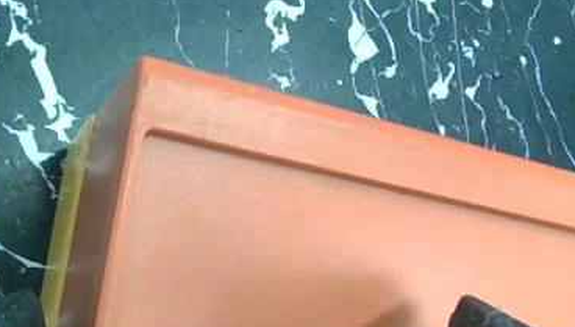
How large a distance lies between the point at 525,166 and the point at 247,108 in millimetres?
73

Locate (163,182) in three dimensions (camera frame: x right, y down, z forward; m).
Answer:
(-0.025, 0.004, 0.136)

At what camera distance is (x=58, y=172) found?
266 mm

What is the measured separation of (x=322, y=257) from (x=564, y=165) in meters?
0.266

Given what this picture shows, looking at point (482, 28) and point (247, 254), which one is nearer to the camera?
point (247, 254)

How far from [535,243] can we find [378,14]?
0.610ft

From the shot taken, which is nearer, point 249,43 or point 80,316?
point 80,316

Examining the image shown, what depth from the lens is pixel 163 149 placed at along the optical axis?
137 millimetres

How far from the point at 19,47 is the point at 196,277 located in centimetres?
17.0

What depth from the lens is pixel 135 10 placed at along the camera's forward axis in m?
0.285

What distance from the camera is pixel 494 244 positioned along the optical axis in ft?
0.549

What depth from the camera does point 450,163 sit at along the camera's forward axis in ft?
0.526

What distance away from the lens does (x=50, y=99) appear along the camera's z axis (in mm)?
268

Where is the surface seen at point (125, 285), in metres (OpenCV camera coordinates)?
(-0.032, 0.024, 0.131)

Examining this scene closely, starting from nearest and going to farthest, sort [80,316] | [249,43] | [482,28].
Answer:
[80,316] < [249,43] < [482,28]

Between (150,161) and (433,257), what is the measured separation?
70 mm

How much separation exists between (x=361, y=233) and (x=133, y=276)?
0.052 m

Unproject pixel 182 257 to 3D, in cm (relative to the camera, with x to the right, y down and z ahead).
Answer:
(-2.2, 1.9, 13.6)

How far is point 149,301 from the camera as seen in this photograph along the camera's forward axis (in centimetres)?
13.2

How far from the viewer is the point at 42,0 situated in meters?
0.271

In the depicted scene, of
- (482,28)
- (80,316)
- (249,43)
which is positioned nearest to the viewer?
(80,316)

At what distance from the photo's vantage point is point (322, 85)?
0.318 metres
